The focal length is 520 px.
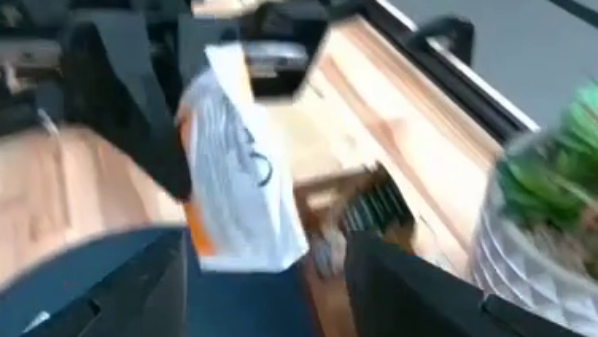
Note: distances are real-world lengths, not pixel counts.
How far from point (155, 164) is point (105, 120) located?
3.7 centimetres

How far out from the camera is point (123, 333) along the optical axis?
0.199ft

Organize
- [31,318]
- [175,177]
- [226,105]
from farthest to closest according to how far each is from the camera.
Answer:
1. [31,318]
2. [175,177]
3. [226,105]

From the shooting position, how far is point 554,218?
0.296 m

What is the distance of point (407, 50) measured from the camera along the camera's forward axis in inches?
23.76

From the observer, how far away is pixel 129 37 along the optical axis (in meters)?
0.192

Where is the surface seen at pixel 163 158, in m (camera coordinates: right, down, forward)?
(-0.049, -0.004, 0.180)

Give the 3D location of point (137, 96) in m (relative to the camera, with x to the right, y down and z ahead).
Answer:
(-0.060, -0.027, 0.184)

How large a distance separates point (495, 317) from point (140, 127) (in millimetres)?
146

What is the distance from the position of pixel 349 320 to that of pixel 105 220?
253mm

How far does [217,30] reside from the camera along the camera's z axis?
0.713 ft

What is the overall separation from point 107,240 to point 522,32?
1.967 metres

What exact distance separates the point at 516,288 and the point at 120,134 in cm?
23.4

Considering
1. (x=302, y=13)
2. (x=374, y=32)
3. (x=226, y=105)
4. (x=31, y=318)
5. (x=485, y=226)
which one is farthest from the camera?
(x=374, y=32)

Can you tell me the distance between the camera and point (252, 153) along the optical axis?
144mm

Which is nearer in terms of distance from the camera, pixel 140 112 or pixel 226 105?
pixel 226 105

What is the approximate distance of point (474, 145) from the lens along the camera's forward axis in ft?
1.672

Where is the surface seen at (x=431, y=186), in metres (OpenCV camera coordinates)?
(0.115, 0.016, 0.478)

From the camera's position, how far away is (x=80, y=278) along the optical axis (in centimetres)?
43.1

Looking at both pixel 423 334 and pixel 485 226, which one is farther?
pixel 485 226

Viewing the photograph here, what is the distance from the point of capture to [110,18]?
0.623ft

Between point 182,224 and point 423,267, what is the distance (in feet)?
1.315

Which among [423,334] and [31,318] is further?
[31,318]
